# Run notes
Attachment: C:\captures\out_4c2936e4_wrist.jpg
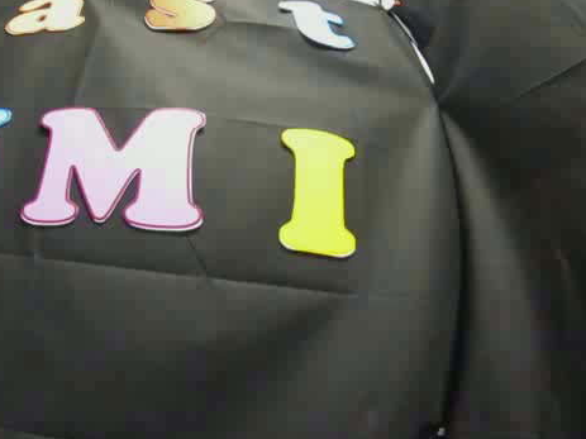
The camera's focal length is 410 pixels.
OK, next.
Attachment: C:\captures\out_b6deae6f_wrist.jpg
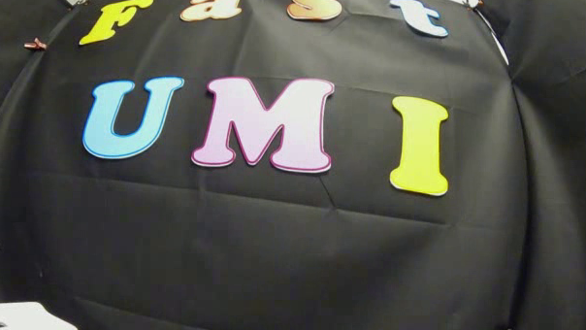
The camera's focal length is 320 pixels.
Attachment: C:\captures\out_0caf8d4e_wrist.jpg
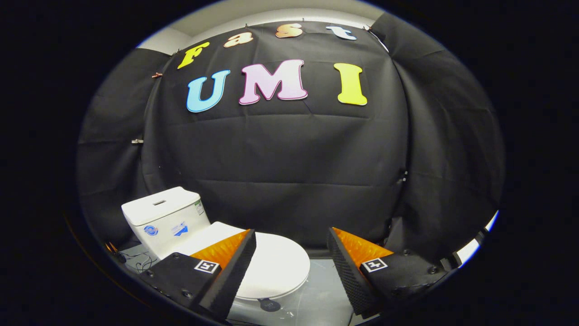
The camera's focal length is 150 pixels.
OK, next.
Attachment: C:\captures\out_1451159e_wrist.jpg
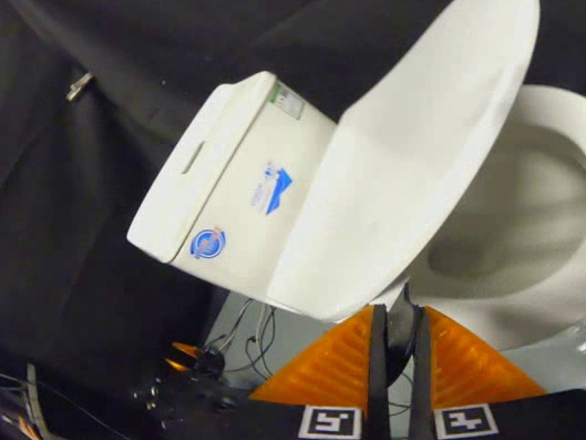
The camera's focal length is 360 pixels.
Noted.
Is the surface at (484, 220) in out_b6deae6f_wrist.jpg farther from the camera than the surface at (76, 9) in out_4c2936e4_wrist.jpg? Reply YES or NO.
NO
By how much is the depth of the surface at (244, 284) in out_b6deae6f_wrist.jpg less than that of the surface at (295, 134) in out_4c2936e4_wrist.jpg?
0.243 metres
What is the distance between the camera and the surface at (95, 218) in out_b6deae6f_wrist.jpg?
0.795 metres
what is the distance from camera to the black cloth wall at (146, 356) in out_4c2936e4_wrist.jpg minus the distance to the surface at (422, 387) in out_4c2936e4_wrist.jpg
-0.119 metres
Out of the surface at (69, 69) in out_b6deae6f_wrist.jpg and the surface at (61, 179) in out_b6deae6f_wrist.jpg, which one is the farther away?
the surface at (69, 69) in out_b6deae6f_wrist.jpg
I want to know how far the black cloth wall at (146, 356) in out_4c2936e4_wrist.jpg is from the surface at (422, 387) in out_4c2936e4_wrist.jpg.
0.579 metres
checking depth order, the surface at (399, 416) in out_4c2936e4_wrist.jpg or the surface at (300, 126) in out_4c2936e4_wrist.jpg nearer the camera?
the surface at (399, 416) in out_4c2936e4_wrist.jpg
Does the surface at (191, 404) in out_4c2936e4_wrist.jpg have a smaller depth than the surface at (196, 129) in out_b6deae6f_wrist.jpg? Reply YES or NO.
YES
